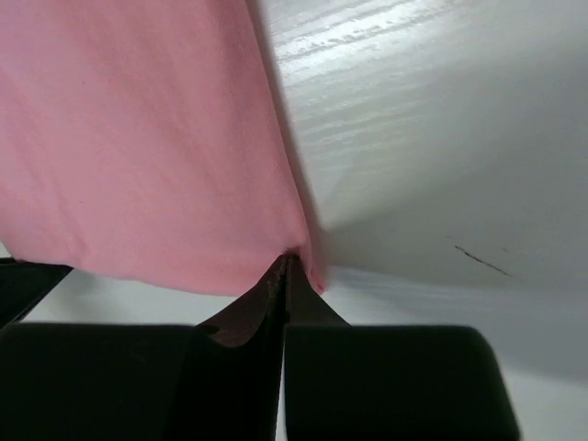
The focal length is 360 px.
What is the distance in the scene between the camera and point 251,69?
113mm

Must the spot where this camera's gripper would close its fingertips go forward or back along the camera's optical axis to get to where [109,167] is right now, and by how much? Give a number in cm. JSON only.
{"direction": "forward", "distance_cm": 2.1}

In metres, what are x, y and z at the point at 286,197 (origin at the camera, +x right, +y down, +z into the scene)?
(-0.006, -0.008, 0.134)

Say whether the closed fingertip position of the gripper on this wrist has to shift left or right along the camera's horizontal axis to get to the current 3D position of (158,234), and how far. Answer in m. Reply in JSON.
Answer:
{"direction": "left", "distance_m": 0.067}

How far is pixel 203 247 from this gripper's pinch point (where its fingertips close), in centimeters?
4.7

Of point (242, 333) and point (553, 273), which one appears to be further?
point (553, 273)

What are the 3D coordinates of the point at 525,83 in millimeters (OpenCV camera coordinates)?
(53, -32, 84)

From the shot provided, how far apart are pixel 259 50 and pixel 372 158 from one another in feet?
0.160

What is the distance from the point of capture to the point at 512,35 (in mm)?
80

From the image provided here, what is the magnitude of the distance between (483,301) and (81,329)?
120 millimetres

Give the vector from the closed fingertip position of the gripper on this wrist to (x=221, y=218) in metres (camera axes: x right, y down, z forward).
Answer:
(-0.028, -0.019, 0.005)

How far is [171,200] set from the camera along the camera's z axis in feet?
0.535

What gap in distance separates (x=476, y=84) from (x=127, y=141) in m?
0.136

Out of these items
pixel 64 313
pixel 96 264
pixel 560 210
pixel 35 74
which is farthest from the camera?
pixel 64 313

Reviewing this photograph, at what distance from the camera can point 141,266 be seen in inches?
8.08

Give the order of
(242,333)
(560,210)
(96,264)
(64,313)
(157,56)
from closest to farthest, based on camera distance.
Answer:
(242,333)
(560,210)
(157,56)
(96,264)
(64,313)

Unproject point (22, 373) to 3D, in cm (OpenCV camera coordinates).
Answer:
(-2.5, 1.4, 3.1)

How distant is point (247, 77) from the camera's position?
11.5cm

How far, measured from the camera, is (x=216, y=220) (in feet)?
0.511

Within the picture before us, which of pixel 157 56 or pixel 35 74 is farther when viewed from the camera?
pixel 35 74

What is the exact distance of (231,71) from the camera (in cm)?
11.5

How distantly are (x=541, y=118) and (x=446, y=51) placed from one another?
0.028 metres

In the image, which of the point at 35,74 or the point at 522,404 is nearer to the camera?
the point at 522,404

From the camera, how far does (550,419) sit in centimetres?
13.3

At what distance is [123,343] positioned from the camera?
3.3cm

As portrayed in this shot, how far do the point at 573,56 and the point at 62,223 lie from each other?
252 mm

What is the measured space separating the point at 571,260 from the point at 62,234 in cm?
25.8
